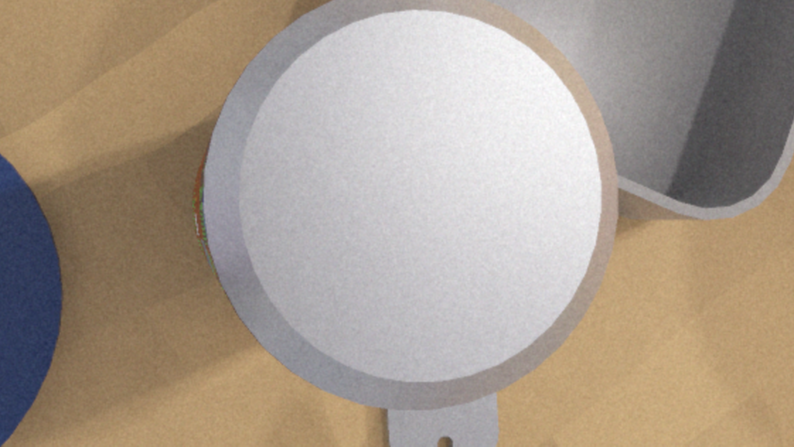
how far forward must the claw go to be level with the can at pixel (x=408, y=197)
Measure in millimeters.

Approximately 7 millimeters

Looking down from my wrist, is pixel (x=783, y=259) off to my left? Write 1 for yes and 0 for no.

0

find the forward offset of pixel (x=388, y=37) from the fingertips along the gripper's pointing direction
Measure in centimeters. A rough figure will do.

Approximately 2 centimeters

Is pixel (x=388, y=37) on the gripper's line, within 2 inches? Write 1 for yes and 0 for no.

1

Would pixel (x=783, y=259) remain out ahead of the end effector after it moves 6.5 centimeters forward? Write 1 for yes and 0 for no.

1

